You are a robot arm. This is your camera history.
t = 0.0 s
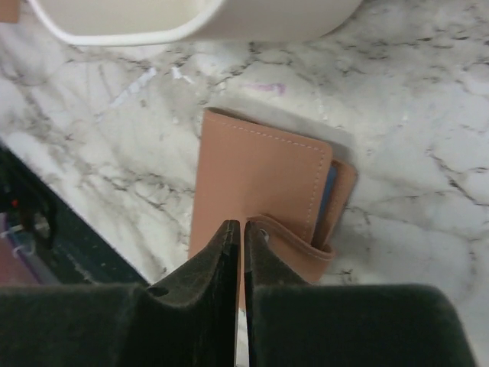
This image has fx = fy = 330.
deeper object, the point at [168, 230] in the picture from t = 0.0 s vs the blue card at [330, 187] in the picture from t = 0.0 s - The point at [168, 230] in the picture from t = 0.0 s
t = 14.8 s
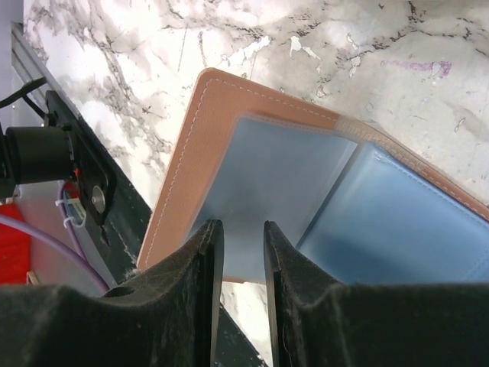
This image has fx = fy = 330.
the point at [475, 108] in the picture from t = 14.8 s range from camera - 0.114 m
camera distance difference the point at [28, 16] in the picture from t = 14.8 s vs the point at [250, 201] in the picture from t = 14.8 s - 0.324 m
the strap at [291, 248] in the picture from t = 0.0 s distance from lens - 0.153 m
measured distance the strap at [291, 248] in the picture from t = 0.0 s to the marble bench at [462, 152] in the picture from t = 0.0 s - 0.079 m
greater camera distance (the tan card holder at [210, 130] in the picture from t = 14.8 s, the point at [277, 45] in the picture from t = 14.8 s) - The point at [277, 45] in the picture from t = 14.8 s
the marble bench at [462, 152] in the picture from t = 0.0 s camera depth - 0.118 m
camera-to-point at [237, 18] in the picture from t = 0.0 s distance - 0.079 m
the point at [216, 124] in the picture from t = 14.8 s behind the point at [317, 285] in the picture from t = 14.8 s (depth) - 0.046 m
